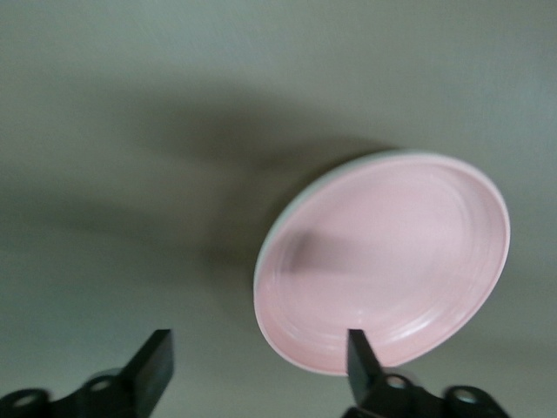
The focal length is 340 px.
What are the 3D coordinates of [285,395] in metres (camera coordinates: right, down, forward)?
(0.004, 0.182, 0.334)

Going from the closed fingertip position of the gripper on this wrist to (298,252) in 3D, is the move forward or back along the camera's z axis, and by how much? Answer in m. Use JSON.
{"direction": "forward", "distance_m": 0.082}

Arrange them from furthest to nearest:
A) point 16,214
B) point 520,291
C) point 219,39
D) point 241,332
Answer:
point 520,291 > point 241,332 > point 16,214 > point 219,39

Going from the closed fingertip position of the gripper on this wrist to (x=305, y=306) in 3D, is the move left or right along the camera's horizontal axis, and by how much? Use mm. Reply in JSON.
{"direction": "right", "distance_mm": 30}

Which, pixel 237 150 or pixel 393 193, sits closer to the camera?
pixel 237 150

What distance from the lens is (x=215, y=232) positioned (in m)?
0.242

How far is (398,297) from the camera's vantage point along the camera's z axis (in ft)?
0.934

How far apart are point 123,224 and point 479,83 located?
26.0 cm

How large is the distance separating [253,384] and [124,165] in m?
0.232

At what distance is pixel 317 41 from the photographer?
19.9 centimetres

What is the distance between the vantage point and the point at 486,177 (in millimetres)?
259

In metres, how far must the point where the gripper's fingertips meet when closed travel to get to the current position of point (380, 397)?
0.076

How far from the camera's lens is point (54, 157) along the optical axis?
0.201 m

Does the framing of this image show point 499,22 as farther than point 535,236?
No

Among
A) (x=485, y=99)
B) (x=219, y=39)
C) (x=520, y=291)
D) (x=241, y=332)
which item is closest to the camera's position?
(x=219, y=39)

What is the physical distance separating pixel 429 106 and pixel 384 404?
198mm

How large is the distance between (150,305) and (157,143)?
12.7cm

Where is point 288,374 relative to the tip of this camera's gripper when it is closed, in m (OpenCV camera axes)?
(0.017, 0.092, 0.157)

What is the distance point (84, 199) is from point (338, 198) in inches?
6.55

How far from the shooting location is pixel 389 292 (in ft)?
0.924

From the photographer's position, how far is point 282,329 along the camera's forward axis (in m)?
0.269

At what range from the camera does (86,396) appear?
10.2 centimetres

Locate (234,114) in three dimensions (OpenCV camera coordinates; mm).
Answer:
(-29, -61, 209)

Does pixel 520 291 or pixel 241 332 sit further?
pixel 520 291

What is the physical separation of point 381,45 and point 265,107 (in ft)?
0.266

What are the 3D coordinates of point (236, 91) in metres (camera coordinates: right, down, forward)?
(-0.027, -0.074, 0.203)

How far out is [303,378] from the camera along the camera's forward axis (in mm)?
327
